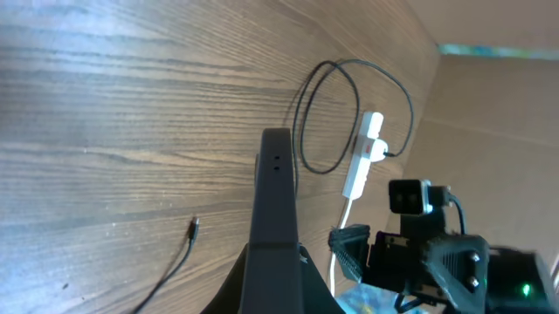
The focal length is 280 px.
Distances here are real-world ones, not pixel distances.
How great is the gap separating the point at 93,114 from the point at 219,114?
0.140 metres

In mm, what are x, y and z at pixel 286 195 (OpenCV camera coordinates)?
(2, 13, 94)

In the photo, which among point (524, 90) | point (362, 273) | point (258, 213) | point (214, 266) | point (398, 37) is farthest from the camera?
point (524, 90)

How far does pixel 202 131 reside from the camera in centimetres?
35.0

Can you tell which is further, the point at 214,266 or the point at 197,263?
the point at 214,266

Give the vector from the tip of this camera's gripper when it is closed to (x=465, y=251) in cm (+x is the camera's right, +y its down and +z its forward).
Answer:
(16.2, 4.8, 14.9)

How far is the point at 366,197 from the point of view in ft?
2.585

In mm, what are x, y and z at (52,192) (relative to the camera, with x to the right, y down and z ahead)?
(-207, 32, 255)

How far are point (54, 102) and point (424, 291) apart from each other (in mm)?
388

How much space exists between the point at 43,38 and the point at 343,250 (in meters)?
0.331

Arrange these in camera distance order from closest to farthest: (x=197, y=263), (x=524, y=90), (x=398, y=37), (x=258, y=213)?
(x=258, y=213), (x=197, y=263), (x=398, y=37), (x=524, y=90)

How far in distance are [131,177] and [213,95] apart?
0.433 ft

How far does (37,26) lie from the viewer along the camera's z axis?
0.217 meters

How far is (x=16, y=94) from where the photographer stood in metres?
0.219

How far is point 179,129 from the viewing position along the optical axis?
32.8 cm

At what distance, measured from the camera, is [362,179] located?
2.232 ft

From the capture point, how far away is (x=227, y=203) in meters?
0.416

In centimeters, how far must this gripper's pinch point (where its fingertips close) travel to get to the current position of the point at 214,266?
37.9

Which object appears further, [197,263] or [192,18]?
[197,263]

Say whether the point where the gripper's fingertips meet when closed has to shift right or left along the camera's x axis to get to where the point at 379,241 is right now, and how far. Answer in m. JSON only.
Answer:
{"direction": "right", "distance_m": 0.120}

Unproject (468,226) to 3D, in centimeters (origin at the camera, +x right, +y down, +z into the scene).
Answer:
(56.0, 20.5, 83.7)

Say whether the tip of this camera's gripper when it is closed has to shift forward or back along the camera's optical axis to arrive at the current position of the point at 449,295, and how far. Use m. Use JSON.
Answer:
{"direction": "forward", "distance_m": 0.135}

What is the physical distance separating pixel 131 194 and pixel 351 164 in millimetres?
483

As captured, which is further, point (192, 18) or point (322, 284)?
point (192, 18)

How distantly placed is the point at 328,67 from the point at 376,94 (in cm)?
21.5

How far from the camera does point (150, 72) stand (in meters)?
0.286

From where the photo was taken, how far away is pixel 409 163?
95.7 centimetres
